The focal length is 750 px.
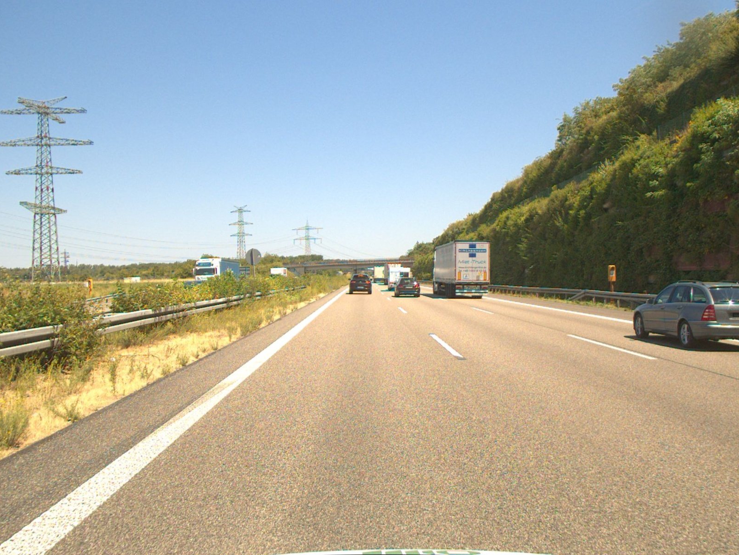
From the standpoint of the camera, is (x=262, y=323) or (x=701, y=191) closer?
(x=262, y=323)

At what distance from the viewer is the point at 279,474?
5.83 meters

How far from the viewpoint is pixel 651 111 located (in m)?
59.5

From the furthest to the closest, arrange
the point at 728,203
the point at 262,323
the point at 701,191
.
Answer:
the point at 701,191, the point at 728,203, the point at 262,323

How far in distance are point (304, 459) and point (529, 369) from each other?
7.04 metres

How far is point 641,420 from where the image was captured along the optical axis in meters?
8.02

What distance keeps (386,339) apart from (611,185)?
37.0m

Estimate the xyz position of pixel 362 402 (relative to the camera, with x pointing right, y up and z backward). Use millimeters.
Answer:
(-86, -1455, -9174)

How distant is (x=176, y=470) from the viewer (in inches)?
237

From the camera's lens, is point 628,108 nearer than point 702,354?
No

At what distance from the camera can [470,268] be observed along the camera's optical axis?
173 ft

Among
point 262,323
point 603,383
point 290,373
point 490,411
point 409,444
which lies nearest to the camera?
point 409,444

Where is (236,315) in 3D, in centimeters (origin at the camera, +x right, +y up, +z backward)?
(-434, -118, -2444)

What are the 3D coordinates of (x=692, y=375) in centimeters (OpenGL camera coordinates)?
(511, -148, -1173)

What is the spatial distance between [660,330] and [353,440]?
44.0ft

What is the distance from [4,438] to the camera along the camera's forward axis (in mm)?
6515

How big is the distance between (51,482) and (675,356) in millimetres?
12159

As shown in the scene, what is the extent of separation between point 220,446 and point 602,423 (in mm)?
4009

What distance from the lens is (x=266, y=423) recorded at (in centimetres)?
784

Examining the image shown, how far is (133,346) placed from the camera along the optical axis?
1538 cm

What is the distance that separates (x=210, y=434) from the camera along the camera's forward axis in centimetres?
726

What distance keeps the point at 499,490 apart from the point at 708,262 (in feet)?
109

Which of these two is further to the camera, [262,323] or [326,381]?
[262,323]
